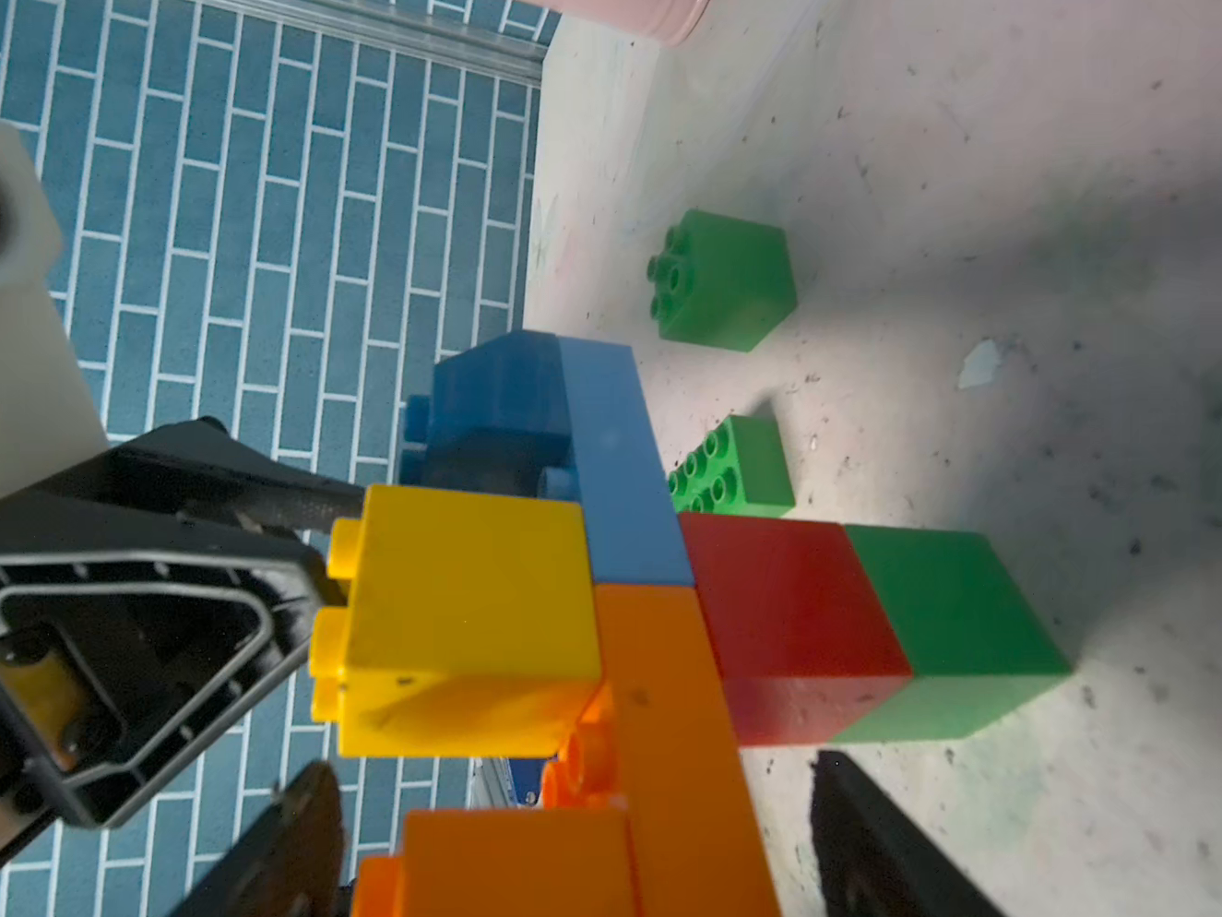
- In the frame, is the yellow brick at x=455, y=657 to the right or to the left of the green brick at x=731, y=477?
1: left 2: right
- 1
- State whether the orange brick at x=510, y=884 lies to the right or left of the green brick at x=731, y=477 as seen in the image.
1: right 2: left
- 2
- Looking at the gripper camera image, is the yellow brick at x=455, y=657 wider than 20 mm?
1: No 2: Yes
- 2
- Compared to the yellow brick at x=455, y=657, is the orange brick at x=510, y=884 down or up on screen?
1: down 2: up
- 1
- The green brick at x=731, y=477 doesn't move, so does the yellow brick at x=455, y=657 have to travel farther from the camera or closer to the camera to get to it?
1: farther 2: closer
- 1
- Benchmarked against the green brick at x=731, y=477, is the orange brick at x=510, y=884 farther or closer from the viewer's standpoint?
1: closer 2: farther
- 1
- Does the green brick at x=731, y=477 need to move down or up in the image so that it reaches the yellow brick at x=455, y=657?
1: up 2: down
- 2
